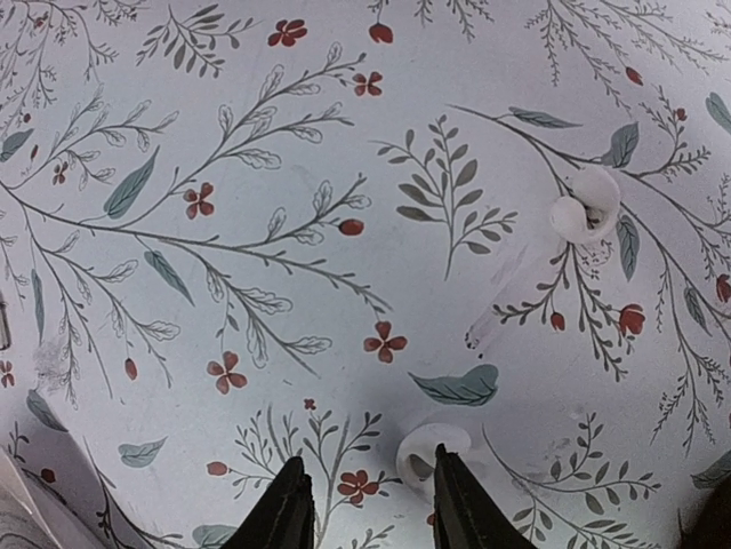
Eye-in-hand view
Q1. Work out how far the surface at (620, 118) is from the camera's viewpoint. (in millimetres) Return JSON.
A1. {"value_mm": 125}

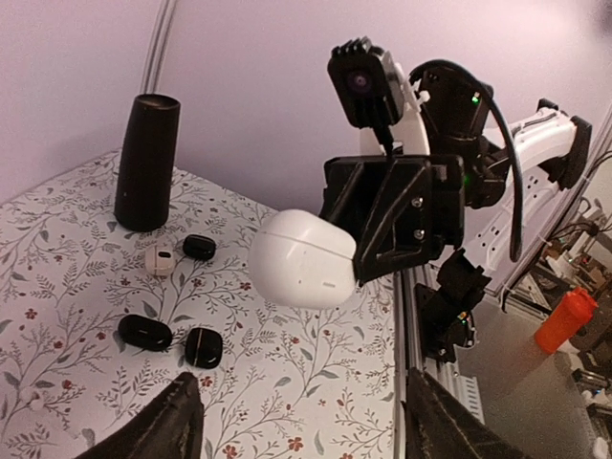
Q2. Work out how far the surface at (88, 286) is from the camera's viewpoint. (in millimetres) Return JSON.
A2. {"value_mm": 369}

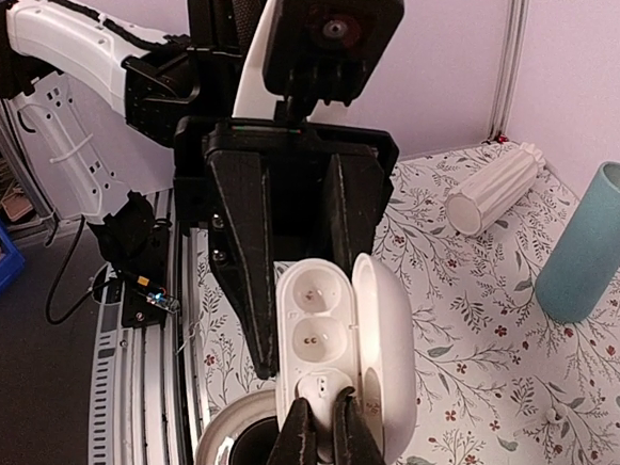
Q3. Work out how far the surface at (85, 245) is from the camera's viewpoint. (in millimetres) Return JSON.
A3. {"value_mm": 602}

